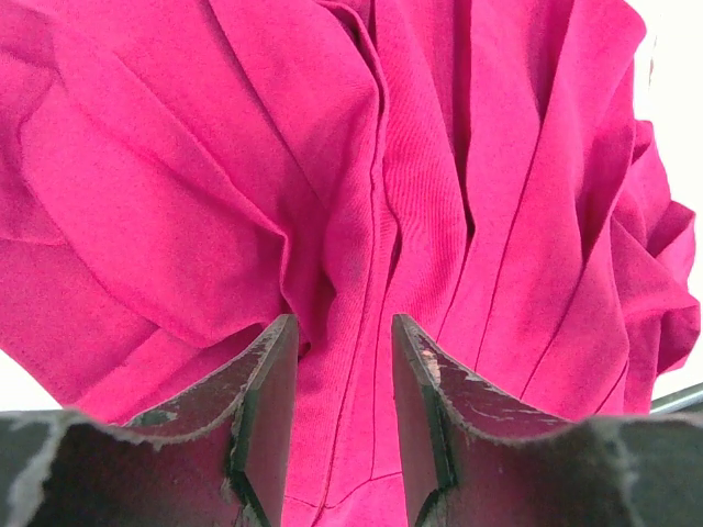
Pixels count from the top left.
(1) What depth would a depth sensor at the camera report for the surface at (242, 393) in centimetres? Format: JSON
Solution: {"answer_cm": 8.5}
(2) What is the Euclidean distance between the surface at (695, 107) and the surface at (662, 41) in centimetres? Format: JSON
Solution: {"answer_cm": 7.5}
(3) Distance of the surface at (342, 75) relative to the surface at (648, 34) in centimetres? Format: JSON
Solution: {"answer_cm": 31.8}
(4) Is the surface at (491, 500) nearer the camera than the surface at (648, 34), or is it the reverse? Format: JSON
Solution: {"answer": "surface at (491, 500)"}
(5) How far away from the viewer does the surface at (342, 75) sit in centimetres? Format: JSON
Solution: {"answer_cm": 23.6}
(6) What's the as-the-crow-flies distance from the surface at (491, 500) to the surface at (242, 393) in centimetres? Format: JSON
Solution: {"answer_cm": 4.8}
(7) Where along the depth axis is the surface at (513, 30), counting from the camera in centimetres? Format: JSON
Solution: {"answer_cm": 30.6}
(8) Give the depth of the surface at (695, 107) relative to the camera. Use centimetres. Format: JSON
Solution: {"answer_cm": 43.3}
